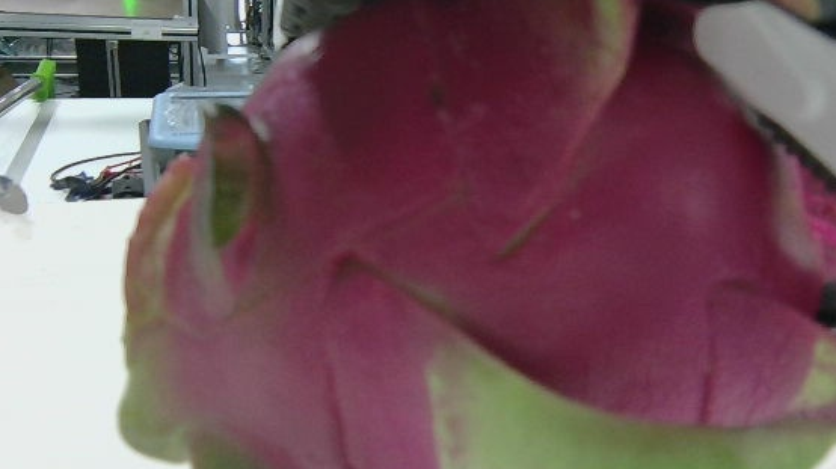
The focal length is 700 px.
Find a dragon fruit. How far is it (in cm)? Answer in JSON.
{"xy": [485, 278], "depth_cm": 8.4}
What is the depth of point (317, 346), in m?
0.087
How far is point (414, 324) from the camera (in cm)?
8.4
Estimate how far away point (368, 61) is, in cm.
8.9
